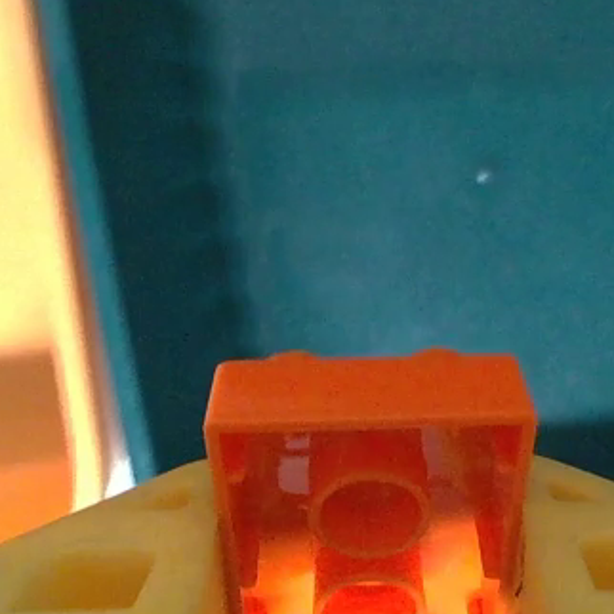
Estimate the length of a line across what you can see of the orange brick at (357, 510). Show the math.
True size ≈ 3.0 cm
Edge pixels: (216, 510), (523, 510)
Apparent size = 523 - 216 = 307 px
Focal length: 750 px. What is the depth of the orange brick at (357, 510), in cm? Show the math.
Depth = focal length · true size / apparent size = 750 · 3.0 / 307 = 7.3 cm
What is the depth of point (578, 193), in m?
0.196
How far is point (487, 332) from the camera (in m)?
0.203
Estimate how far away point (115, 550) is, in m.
0.070
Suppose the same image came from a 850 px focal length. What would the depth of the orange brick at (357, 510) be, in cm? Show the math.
Depth = focal length · true size / apparent size = 850 · 3.0 / 307 = 8.3 cm
